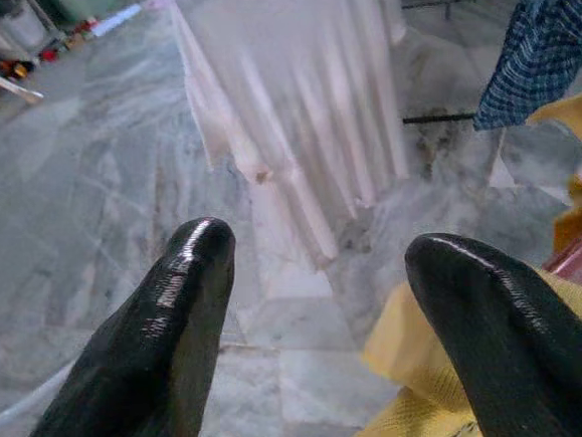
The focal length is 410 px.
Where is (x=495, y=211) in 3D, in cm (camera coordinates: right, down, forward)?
(50.5, -1.7, 99.3)

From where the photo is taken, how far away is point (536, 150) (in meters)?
1.065

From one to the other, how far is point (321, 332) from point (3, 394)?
30.16 inches

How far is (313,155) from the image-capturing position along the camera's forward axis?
0.767 m

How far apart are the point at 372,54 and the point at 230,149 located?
34.2 cm

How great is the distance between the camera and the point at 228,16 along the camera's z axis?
0.527 metres

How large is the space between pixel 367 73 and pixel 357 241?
413 millimetres

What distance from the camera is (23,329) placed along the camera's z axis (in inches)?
42.34

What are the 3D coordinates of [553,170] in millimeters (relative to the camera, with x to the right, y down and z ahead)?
(681, -125, 1034)

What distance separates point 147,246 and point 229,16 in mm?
774

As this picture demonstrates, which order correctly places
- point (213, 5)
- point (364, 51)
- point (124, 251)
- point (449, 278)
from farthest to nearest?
1. point (124, 251)
2. point (364, 51)
3. point (213, 5)
4. point (449, 278)

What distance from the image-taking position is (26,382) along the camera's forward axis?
3.236 ft

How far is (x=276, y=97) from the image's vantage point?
2.092 ft

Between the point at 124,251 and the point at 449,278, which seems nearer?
the point at 449,278

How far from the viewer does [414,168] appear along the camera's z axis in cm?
112.1

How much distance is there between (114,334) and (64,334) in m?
1.154

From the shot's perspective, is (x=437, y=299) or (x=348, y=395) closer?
(x=437, y=299)

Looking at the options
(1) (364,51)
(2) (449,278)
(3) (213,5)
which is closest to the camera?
(2) (449,278)

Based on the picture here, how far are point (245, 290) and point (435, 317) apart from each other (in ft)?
3.048

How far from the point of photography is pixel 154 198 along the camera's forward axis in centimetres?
124.9

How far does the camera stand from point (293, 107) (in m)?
0.672

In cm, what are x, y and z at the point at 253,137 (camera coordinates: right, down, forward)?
(-5.7, -12.5, 63.2)

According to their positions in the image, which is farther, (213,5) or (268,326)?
(268,326)
